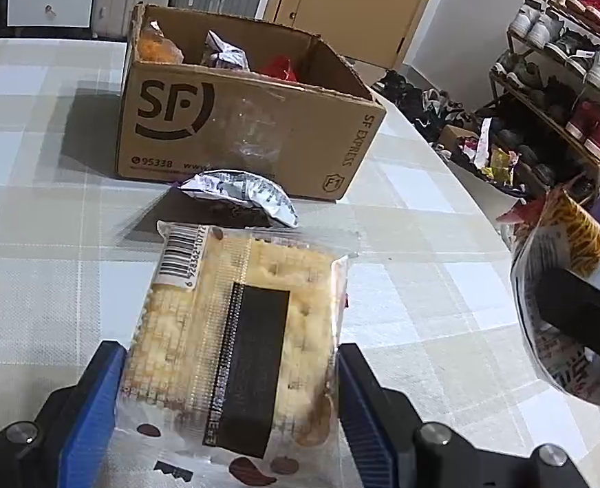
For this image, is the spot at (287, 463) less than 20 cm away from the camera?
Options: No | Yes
Yes
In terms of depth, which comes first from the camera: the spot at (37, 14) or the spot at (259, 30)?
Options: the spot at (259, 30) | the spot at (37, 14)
the spot at (259, 30)
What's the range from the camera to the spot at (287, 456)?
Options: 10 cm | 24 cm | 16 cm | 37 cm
10 cm
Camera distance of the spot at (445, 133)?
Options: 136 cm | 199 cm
199 cm
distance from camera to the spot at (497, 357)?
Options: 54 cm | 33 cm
33 cm
